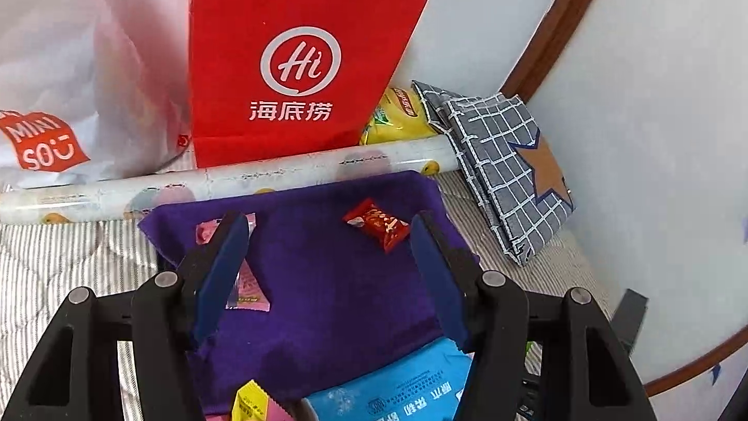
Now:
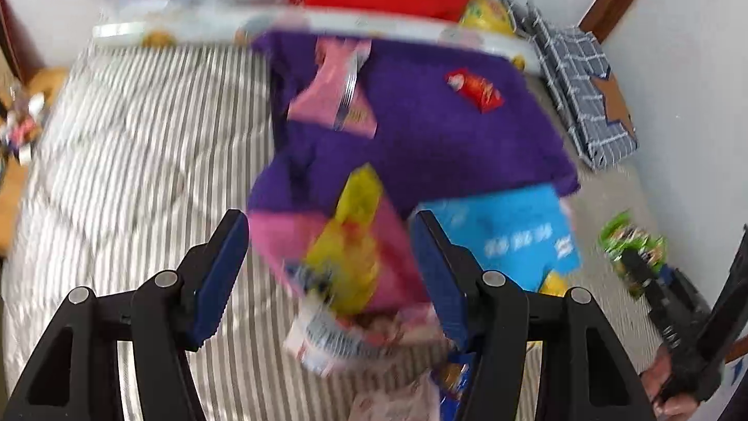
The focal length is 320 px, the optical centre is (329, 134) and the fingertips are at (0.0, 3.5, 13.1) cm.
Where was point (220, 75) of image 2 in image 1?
[119, 255]
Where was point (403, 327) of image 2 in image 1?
out of view
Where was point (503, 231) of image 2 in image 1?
[395, 406]
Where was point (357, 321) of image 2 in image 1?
out of view
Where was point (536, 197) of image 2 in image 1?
[433, 357]
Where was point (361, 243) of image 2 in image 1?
out of view
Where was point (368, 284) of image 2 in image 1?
out of view
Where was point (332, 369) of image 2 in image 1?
out of view
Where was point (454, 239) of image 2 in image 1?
out of view
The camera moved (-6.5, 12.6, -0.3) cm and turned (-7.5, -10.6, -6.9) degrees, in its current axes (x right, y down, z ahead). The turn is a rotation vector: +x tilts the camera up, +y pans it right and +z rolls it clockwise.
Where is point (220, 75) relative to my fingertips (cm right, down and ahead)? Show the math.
Match in image 1: (119, 255)
Lens distortion: too large to triangulate
Depth by eye: about 31.9 cm
Right of the camera: about -11.5 cm
Down from the camera: about -6.1 cm
From the fingertips = (right, down, depth) - fingertips = (-11.5, -6.1, 31.9) - (0.0, 3.5, 13.1) = (-11.5, -9.6, 18.8) cm
Is that point where the fingertips would close? no
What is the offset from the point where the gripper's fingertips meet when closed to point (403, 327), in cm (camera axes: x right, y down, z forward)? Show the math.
Match in image 1: out of view, so can't triangulate
Depth by eye: about 16.3 cm
Right of the camera: about 4.4 cm
Down from the camera: about 11.6 cm
From the fingertips = (right, down, depth) - fingertips = (4.4, 11.6, 16.3) - (0.0, 3.5, 13.1) = (4.4, 8.1, 3.2) cm
Is that point where the fingertips would close? no
